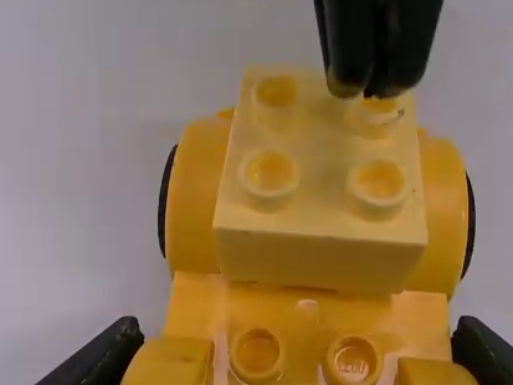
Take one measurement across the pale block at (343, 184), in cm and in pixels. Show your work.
Real span: about 3.2 cm
Opposite edges: (222, 169), (423, 194)
Span in pixels = sqrt((423 - 222)^2 + (194 - 169)^2) = 203 px
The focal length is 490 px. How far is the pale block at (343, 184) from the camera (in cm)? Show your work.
Distance = focal length * real span / span in pixels = 490 * 3.2 / 203 = 7.7 cm
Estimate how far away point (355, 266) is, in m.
0.076
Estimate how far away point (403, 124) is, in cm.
8.2
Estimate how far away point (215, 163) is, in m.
0.090
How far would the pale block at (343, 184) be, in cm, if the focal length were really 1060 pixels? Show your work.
Distance = focal length * real span / span in pixels = 1060 * 3.2 / 203 = 16.7 cm
